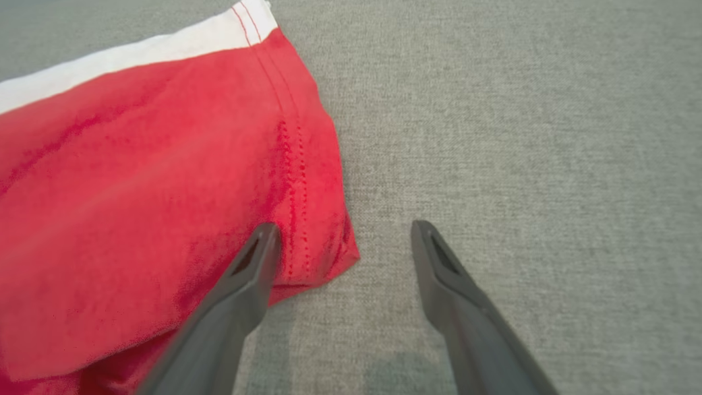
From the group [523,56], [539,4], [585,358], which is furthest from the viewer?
[539,4]

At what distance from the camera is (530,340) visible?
0.10m

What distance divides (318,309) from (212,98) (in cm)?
10.0

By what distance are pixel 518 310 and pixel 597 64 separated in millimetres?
122

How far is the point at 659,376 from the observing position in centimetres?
9.6

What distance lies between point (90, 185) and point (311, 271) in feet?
0.31

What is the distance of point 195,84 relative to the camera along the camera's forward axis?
0.14 m

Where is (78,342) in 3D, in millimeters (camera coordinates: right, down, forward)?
(-76, 41, 86)

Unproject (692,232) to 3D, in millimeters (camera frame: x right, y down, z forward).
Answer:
(117, 12, 114)

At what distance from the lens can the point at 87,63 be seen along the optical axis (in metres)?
0.16

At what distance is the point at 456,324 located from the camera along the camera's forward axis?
7.6 centimetres

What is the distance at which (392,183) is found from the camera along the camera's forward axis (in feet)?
0.42

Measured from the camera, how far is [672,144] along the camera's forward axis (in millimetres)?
131

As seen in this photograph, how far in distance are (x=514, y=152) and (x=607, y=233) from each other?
0.138 ft

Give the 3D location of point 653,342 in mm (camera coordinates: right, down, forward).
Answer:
(91, 44, 100)

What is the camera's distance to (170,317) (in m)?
0.10

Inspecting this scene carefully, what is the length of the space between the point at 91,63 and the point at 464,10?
19.9 cm

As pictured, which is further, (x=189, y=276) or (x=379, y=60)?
(x=379, y=60)

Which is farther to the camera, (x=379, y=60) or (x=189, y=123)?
(x=379, y=60)

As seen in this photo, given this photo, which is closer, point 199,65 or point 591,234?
point 591,234

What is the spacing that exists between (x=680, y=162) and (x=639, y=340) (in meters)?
0.07

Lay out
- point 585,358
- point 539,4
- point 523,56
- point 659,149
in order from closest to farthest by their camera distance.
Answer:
1. point 585,358
2. point 659,149
3. point 523,56
4. point 539,4

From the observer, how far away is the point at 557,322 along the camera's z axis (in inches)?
4.09
